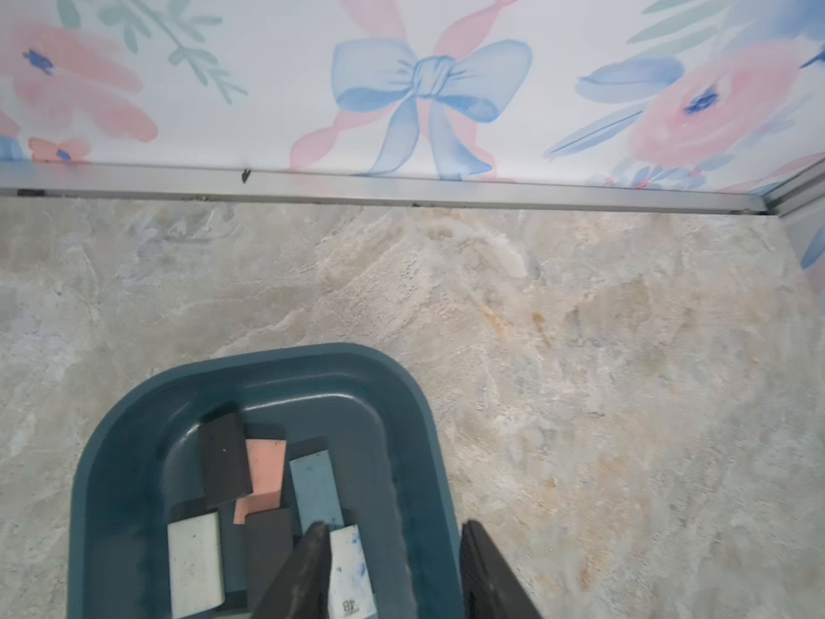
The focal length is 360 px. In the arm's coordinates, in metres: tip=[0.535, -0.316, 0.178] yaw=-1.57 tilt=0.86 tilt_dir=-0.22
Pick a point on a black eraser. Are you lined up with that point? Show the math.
Black eraser: pixel (223, 441)
Spot straight below the gripper: (342, 500)
Error right in the picture ≈ -0.072 m
Error up in the picture ≈ 0.032 m
Picture right, in the arm's axes = (cos(yaw), sin(yaw)) = (cos(-1.57), sin(-1.57)) = (0.001, -1.000)
Picture up, in the arm's axes = (-sin(yaw), cos(yaw)) = (1.000, 0.001)
Move = error right × picture right + error up × picture up = -0.072 × (0.001, -1.000) + 0.032 × (1.000, 0.001) = (0.032, 0.072) m
Target = tip + move = (0.535, -0.316) + (0.032, 0.072) = (0.567, -0.244) m
Length of the move = √(0.032² + 0.072²) = 0.079 m
Lined up (within 0.02 m)? 0.079 ≥ 0.02, so no
